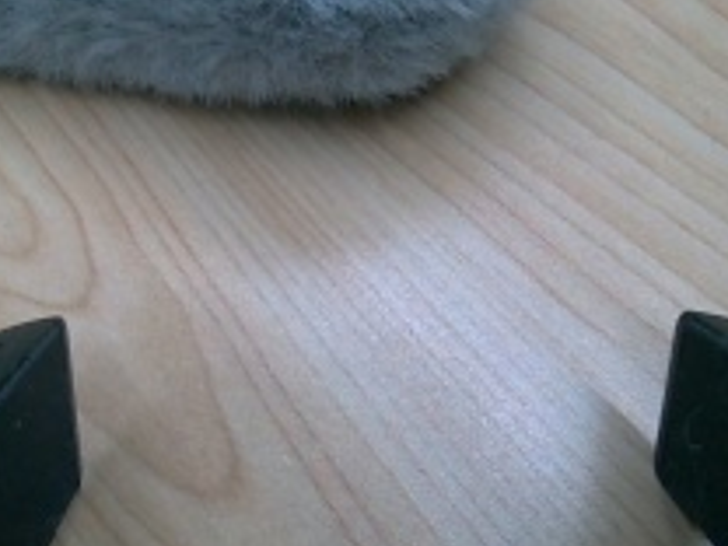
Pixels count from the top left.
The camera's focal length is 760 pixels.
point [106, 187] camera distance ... 123 millimetres
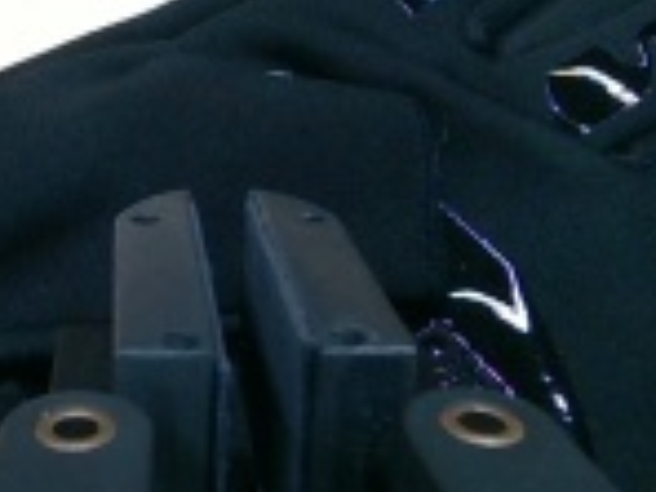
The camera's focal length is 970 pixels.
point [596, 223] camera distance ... 142 millimetres
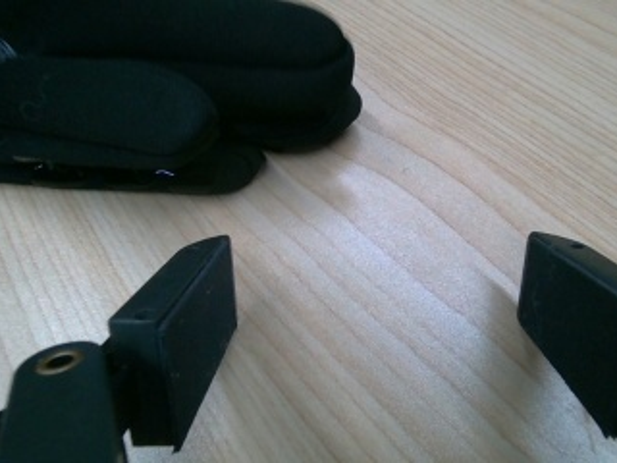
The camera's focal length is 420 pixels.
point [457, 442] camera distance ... 88 millimetres
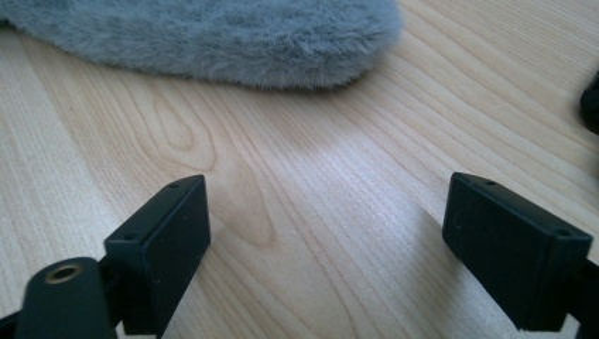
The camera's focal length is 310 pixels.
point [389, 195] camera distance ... 110 millimetres
